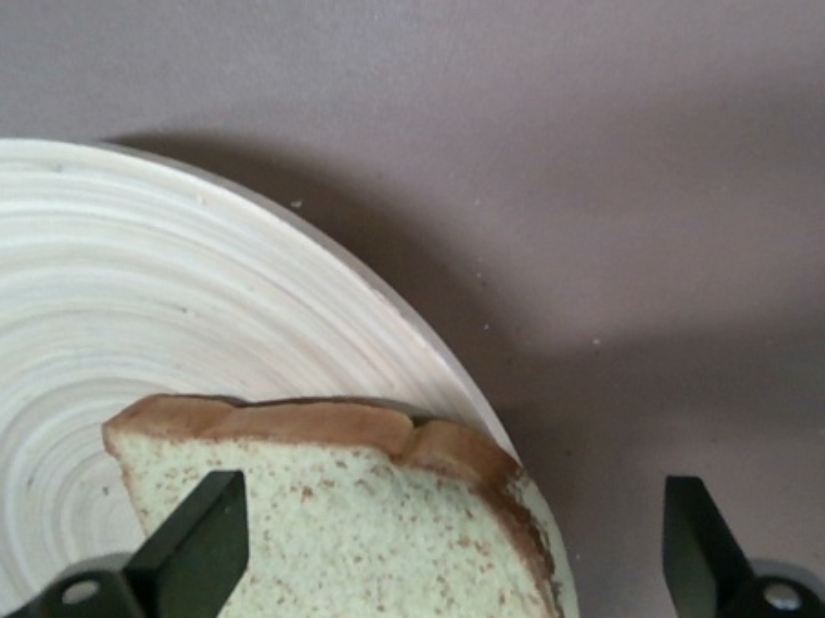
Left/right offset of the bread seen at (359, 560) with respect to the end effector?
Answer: Best guess: 1.2 in to the left.
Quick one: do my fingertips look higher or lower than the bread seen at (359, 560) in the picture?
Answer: In the picture, the fingertips appear higher than the bread seen at (359, 560).
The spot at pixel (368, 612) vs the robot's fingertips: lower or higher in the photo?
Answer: The spot at pixel (368, 612) is lower in the photo.
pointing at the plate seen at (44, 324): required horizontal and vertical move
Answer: 5.4 in to the left and 0.9 in up, then it's aligned.
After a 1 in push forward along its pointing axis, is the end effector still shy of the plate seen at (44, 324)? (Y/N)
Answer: Y
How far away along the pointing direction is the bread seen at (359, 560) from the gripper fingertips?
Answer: Approximately 1.1 in.
